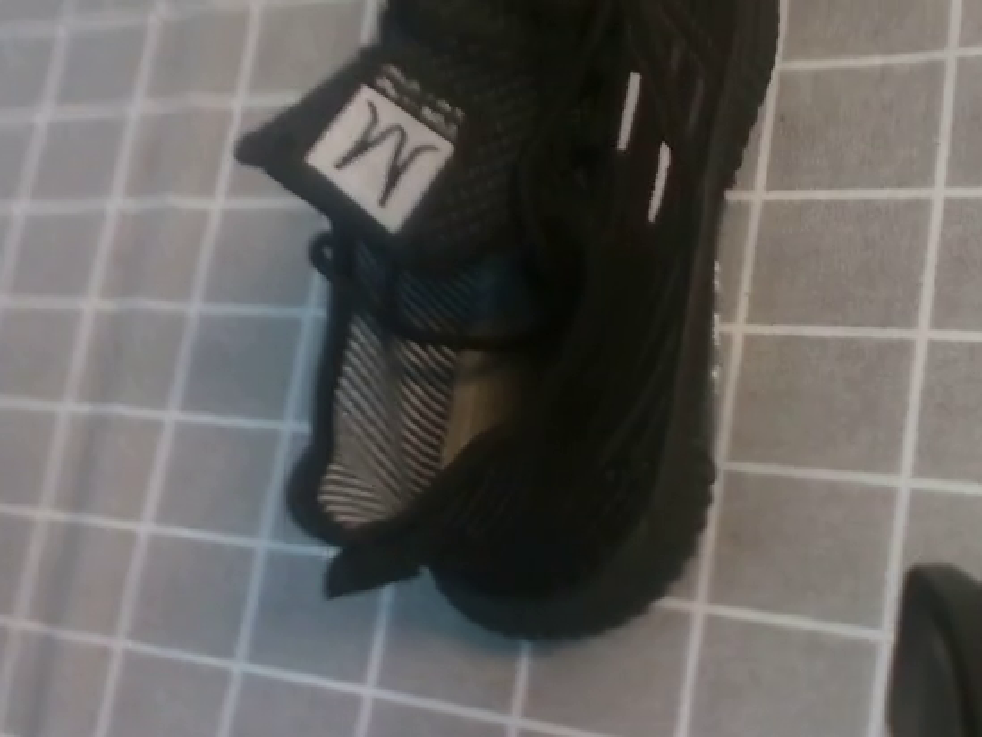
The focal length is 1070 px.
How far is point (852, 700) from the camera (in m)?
0.270
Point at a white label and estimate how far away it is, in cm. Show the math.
Location: (380, 152)
Endpoints: (332, 123), (426, 191)
Size in pixels = √((426 − 332)² + (191 − 123)²) = 116 px
True size ≈ 2.7 cm
Distance = focal length × true size / size in pixels = 1070 × 2.7 / 116 = 24.9 cm
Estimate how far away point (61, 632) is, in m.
0.366
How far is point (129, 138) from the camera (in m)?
0.403
